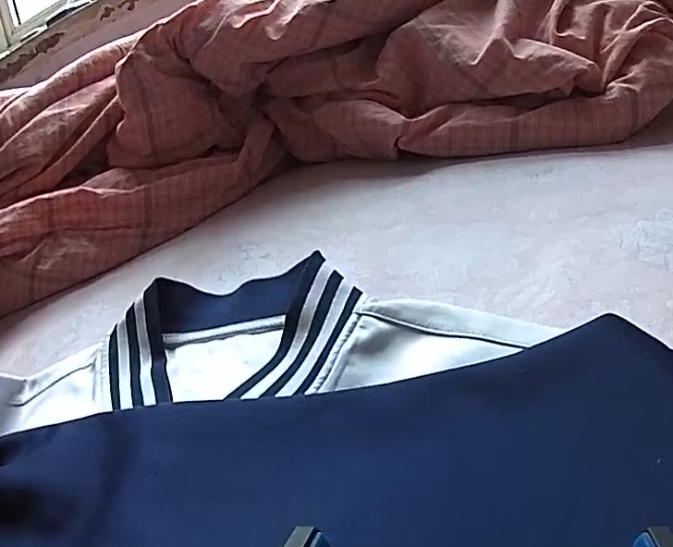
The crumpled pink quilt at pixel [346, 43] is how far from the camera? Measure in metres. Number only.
0.575
